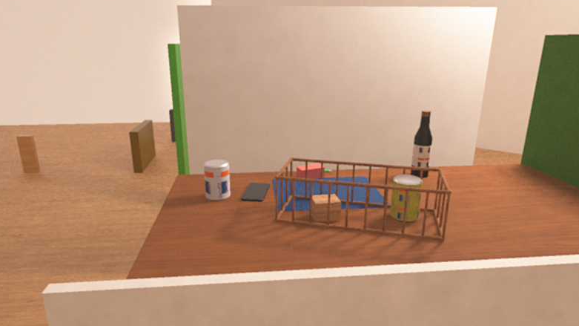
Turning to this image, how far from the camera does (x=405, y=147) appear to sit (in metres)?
1.827

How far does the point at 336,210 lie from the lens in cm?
101.8

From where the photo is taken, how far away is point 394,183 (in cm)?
102.0

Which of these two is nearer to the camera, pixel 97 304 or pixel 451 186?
pixel 97 304

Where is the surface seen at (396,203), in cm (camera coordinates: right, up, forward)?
(28.3, -10.5, 101.8)

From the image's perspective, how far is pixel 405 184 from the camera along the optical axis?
99.1 cm

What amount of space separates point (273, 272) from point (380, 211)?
24.89 inches

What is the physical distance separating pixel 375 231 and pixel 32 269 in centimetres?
184.9

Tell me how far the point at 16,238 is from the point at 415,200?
2.319 m

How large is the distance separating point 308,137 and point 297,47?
1.308ft

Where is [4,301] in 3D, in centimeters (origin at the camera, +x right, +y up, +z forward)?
(-126.9, -61.7, 169.1)

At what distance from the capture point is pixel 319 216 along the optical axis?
1015mm

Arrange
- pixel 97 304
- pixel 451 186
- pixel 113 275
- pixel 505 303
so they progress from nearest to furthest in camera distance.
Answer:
pixel 97 304, pixel 505 303, pixel 451 186, pixel 113 275

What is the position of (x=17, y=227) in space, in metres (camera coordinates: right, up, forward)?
(-1.697, -0.402, 2.375)

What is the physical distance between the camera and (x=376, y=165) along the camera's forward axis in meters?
1.080

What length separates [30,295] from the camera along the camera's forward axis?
1.733 meters

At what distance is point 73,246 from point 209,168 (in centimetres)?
149.8

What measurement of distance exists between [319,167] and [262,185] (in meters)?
0.223

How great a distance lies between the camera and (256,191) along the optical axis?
120.3 centimetres

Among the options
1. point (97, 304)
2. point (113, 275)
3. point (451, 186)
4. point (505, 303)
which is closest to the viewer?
point (97, 304)

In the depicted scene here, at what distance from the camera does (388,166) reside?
1073 mm

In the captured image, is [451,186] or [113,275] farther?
[113,275]
